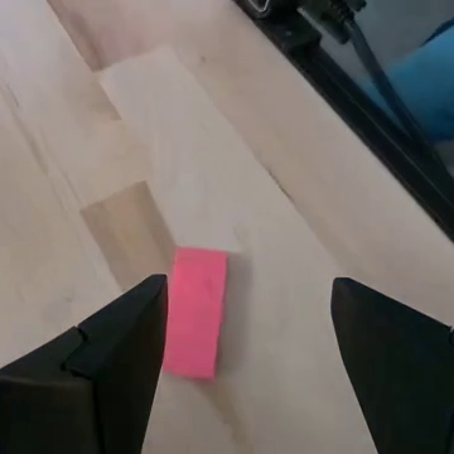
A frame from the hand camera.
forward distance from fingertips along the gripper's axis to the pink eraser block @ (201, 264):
5 centimetres.
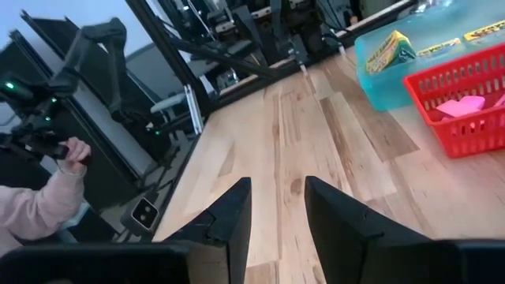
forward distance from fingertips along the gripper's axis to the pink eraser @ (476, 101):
19 centimetres.
